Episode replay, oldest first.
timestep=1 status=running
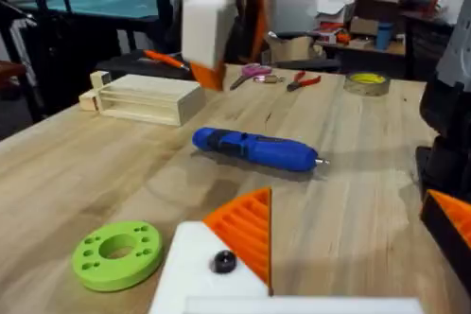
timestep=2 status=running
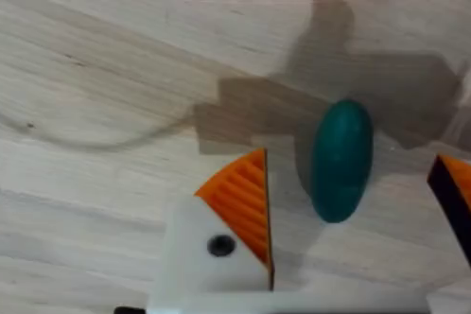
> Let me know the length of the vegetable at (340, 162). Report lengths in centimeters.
6.9 centimeters
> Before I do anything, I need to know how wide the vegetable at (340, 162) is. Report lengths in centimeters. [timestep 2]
3.0 centimeters
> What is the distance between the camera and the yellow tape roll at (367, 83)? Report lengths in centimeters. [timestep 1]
79.4 centimeters
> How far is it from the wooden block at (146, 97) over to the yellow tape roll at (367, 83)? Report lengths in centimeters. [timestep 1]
48.7 centimeters
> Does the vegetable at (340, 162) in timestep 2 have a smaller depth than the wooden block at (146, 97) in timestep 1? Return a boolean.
true
